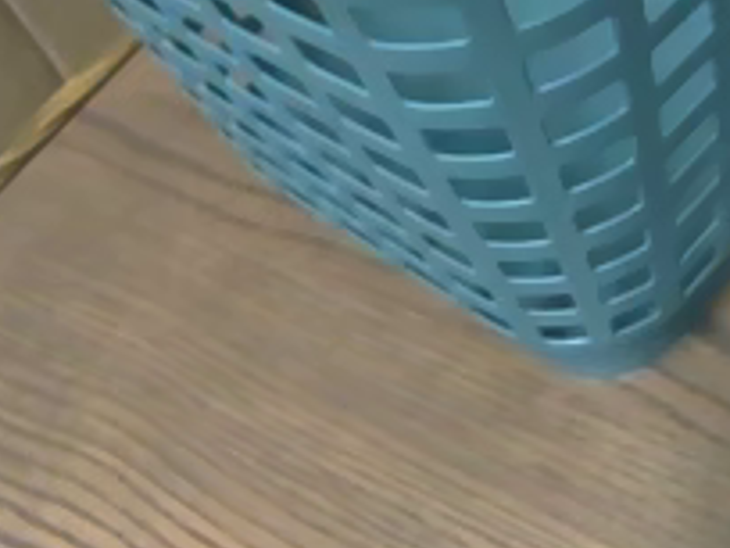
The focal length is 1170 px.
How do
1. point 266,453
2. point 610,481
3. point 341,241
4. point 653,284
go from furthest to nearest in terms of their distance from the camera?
point 341,241
point 266,453
point 610,481
point 653,284

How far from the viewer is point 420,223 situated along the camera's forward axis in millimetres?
368

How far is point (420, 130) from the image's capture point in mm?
293

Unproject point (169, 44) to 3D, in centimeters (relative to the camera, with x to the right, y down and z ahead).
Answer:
(-6.4, -7.8, 41.5)

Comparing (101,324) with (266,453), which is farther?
(101,324)

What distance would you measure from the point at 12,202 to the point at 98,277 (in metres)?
0.08

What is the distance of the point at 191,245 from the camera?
0.55 metres

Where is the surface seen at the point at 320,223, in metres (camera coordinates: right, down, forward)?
(-0.018, -0.022, 0.532)

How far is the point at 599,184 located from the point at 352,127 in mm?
70

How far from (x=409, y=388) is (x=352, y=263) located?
7.2 cm

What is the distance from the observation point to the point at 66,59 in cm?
62.0

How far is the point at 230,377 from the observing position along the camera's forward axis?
1.645 ft

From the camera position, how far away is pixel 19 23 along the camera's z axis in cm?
59.7

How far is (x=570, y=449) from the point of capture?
425 millimetres

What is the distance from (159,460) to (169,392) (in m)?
0.03

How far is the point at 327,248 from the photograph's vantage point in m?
0.52

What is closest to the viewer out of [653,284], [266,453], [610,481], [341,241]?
[653,284]

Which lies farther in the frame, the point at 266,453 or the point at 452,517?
the point at 266,453

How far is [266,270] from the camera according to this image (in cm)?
52.9

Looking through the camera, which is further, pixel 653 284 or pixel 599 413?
pixel 599 413

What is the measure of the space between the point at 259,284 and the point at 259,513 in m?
0.11

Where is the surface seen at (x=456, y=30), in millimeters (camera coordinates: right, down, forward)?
(20, -53, 253)

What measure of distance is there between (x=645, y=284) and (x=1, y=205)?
364mm
